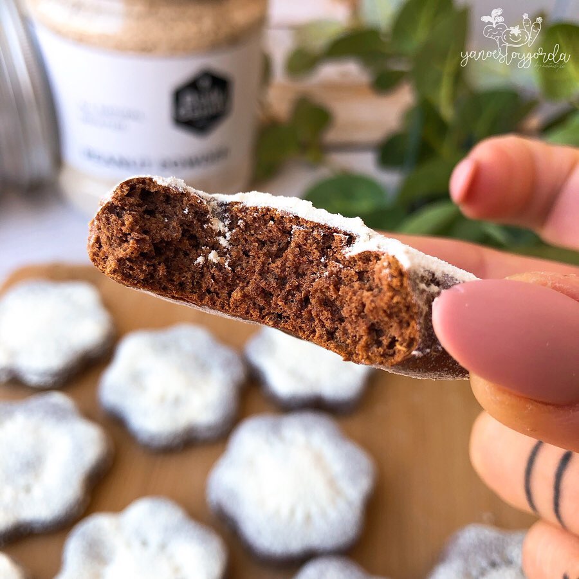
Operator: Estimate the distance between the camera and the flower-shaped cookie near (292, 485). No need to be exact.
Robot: 14 inches.
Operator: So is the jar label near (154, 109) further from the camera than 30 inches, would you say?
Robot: No.
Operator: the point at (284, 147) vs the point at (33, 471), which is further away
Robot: The point at (284, 147).
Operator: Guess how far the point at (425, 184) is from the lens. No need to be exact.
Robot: 16 inches.
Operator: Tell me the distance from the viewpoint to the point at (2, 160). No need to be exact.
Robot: 18 inches.
